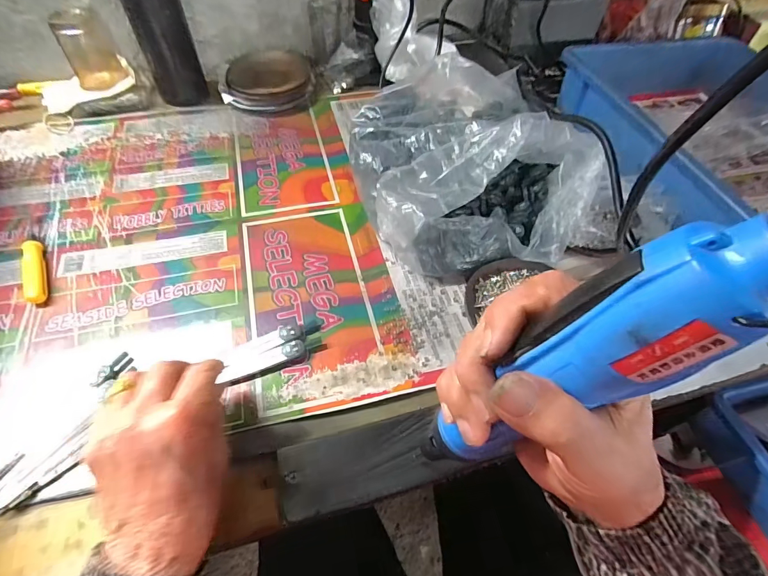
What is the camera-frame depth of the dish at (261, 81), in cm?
57.1
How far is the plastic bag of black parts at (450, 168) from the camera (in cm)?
44.3
